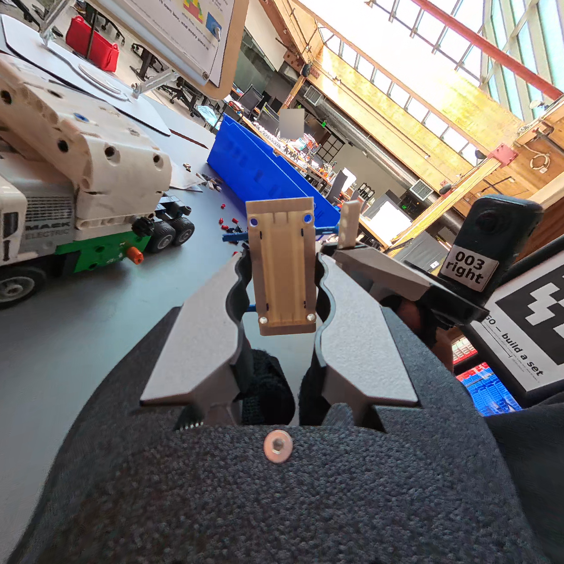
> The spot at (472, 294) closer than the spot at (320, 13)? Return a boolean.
True
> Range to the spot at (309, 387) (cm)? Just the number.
21.2
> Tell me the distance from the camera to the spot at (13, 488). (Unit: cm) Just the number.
9.2
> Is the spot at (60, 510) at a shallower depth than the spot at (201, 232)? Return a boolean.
True
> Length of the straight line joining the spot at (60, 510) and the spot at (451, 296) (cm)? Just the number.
18.7
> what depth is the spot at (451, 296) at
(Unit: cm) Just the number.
15.1
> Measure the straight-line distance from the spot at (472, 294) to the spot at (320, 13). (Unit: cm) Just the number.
706.0
